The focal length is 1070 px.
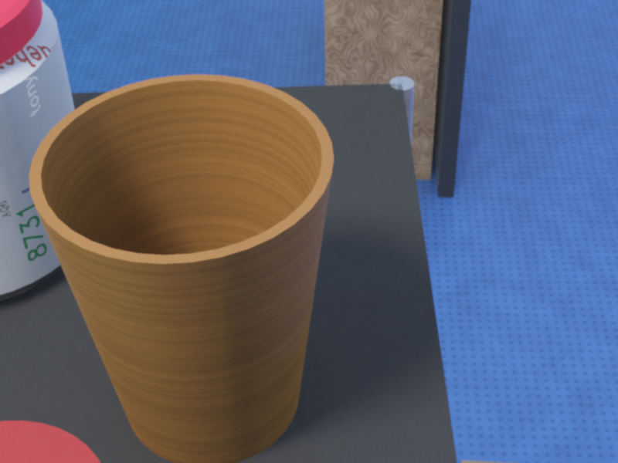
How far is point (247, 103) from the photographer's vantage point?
11.99 inches

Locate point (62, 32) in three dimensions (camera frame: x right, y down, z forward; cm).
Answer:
(-70.8, -57.0, 307.0)

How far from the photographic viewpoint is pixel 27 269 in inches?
14.39

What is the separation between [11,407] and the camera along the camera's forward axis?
340 millimetres

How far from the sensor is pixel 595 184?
251.2 cm

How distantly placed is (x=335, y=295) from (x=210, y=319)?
112 millimetres

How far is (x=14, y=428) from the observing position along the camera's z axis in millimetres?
143

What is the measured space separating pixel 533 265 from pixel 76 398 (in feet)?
6.728

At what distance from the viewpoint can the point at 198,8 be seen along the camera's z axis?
315.2 centimetres

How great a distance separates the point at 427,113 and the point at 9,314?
209.0 centimetres

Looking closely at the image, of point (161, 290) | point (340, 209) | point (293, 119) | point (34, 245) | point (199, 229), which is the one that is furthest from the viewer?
point (340, 209)

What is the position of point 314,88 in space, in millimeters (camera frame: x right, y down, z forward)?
(3, -63, 468)

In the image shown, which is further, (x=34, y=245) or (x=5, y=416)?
(x=34, y=245)

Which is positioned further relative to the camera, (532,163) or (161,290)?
(532,163)

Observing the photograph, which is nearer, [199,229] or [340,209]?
[199,229]

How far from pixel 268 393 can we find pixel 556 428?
178.1cm

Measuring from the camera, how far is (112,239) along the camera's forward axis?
1.042 ft

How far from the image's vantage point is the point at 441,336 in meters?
2.168

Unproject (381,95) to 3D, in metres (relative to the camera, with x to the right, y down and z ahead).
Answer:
(0.031, -0.059, 0.463)

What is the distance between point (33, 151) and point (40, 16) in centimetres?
4.3

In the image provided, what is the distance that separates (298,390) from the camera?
0.327 meters

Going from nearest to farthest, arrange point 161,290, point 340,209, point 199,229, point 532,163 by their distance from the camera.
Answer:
point 161,290 < point 199,229 < point 340,209 < point 532,163

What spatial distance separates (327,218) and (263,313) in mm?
134
